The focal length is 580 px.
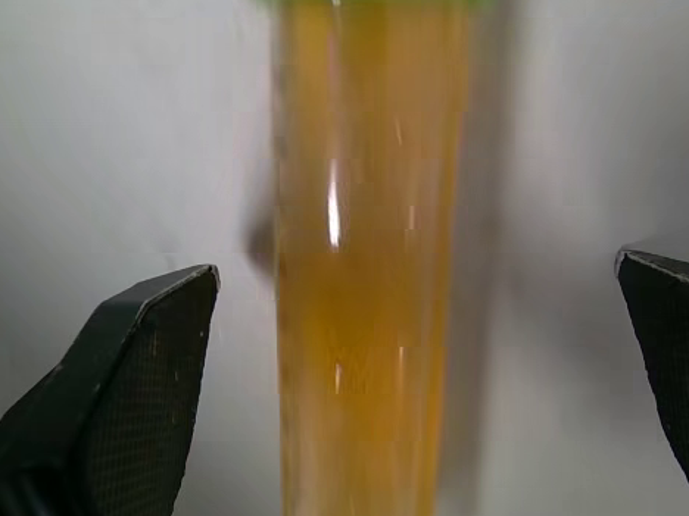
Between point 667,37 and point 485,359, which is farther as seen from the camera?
point 485,359

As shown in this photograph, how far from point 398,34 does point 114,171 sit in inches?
2.56

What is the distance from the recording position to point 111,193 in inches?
4.53

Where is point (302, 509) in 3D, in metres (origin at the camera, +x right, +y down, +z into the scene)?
(-0.007, 0.045, 0.106)

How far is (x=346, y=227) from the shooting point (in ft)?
0.27

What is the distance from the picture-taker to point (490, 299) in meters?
0.11

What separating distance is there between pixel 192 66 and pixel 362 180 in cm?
4.5

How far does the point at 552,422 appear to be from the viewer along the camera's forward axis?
0.11 m

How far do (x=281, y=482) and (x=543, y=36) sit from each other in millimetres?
91

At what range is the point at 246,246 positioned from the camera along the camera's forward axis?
114mm

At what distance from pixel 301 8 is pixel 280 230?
0.107 ft

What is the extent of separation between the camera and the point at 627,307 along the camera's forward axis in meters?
0.10

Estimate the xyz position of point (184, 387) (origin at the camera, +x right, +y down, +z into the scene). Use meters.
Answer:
(-0.024, 0.019, 0.088)

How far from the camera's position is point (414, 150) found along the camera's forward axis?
84mm

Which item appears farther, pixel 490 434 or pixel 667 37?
pixel 490 434

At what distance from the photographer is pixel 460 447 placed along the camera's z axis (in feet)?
0.40

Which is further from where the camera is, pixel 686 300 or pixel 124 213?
pixel 124 213
